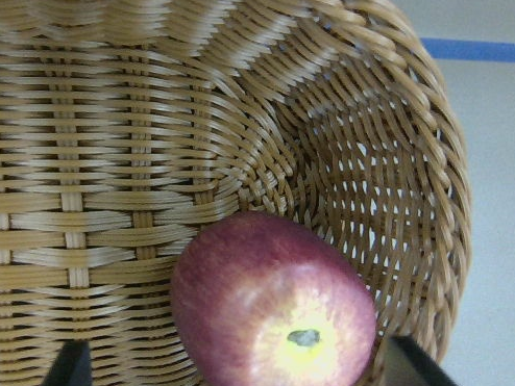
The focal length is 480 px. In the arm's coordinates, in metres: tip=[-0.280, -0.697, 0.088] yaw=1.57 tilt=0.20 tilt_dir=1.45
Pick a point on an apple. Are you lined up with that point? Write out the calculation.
Apple: at (274, 312)
Going straight down, the gripper lands at: (228, 337)
Offset right in the image ≈ 0.015 m
Offset up in the image ≈ 0.009 m
Image right, in the arm's axes = (cos(yaw), sin(yaw)) = (cos(1.57), sin(1.57)) = (0.001, 1.000)
Image up, in the arm's axes = (-sin(yaw), cos(yaw)) = (-1.000, 0.001)
Move = offset right × image right + offset up × image up = 0.015 × (0.001, 1.000) + 0.009 × (-1.000, 0.001) = (-0.009, 0.015) m
Target = tip + move = (-0.280, -0.697) + (-0.009, 0.015) = (-0.289, -0.682) m
Length of the move = √((-0.009)² + 0.015²) = 0.017 m
Lined up (within 0.02 m)? 0.017 < 0.02, so yes
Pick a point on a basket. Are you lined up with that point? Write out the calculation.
Basket: at (87, 92)
Going straight down, the gripper lands at: (228, 337)
Offset right in the image ≈ -0.045 m
Offset up in the image ≈ 0.087 m
Image right, in the arm's axes = (cos(yaw), sin(yaw)) = (cos(1.57), sin(1.57)) = (0.001, 1.000)
Image up, in the arm's axes = (-sin(yaw), cos(yaw)) = (-1.000, 0.001)
Move = offset right × image right + offset up × image up = -0.045 × (0.001, 1.000) + 0.087 × (-1.000, 0.001) = (-0.087, -0.045) m
Target = tip + move = (-0.280, -0.697) + (-0.087, -0.045) = (-0.367, -0.742) m
Length of the move = √((-0.087)² + (-0.045)²) = 0.098 m
Lined up (within 0.02 m)? 0.098 ≥ 0.02, so no
